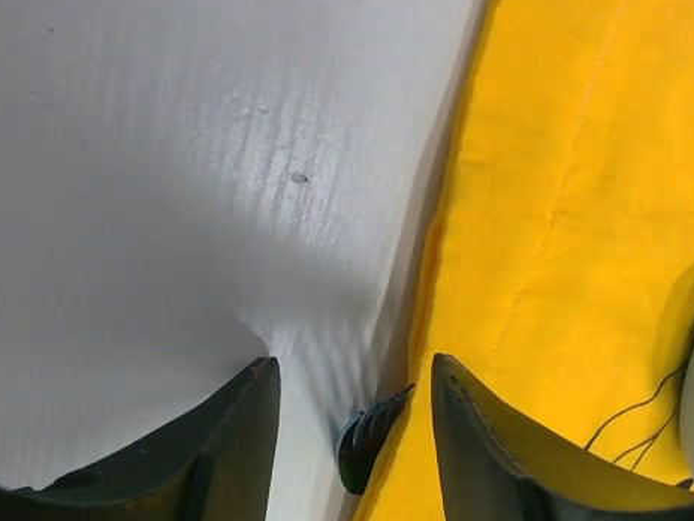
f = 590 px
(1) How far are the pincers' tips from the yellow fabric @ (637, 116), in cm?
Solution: 11.6 cm
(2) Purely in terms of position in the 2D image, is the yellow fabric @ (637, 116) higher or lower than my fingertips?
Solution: higher
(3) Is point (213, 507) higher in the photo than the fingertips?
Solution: no
